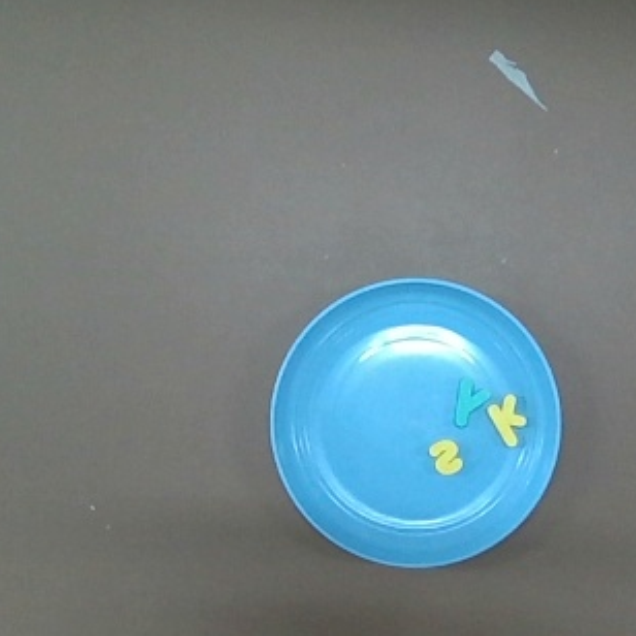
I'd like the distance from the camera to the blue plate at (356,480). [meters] That's 0.562 m.
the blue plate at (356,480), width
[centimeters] I'd say 19.7 cm.
